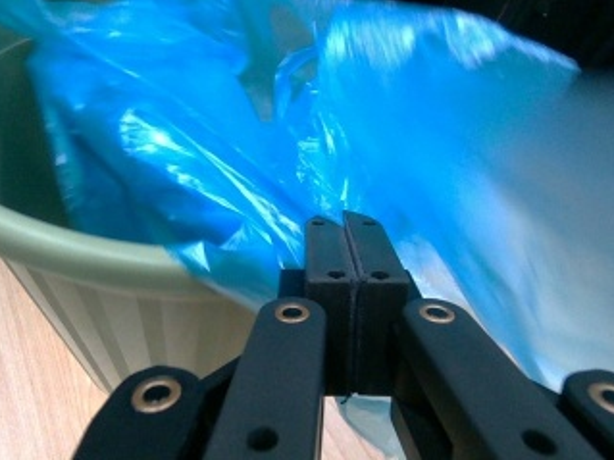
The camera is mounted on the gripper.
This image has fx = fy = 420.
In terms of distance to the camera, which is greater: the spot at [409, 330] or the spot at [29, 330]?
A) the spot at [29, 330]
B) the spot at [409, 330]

A

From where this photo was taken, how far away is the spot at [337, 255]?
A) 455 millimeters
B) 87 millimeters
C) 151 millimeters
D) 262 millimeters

B

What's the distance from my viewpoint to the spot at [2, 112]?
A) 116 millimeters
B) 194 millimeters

B

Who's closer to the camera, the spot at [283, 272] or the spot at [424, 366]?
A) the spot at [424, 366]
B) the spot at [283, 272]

A

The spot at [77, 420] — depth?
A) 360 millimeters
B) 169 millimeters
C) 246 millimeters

C

